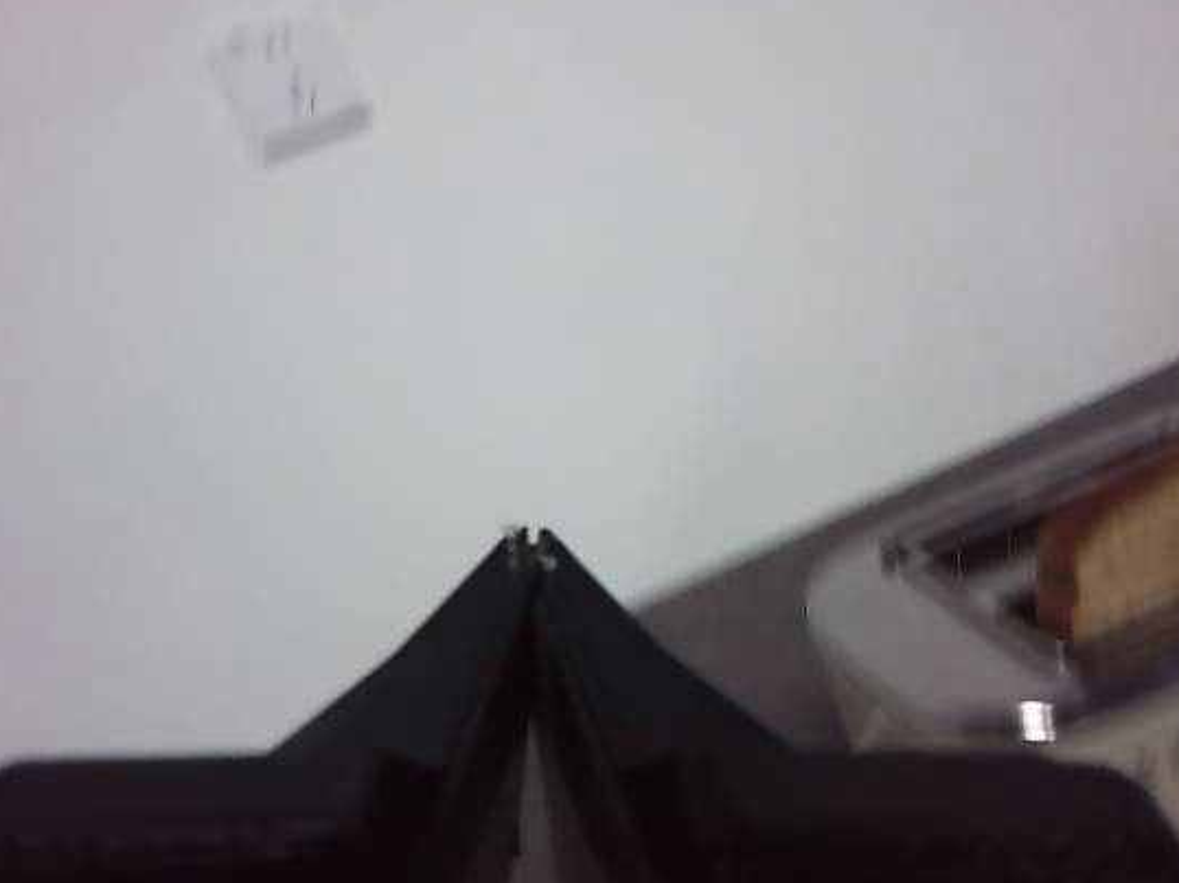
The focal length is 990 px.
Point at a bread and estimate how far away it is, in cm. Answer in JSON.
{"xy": [1129, 546], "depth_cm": 34.5}
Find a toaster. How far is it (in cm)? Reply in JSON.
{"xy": [934, 647], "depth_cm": 38.2}
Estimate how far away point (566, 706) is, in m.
0.094
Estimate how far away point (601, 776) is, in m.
0.079
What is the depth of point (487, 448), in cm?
79.8
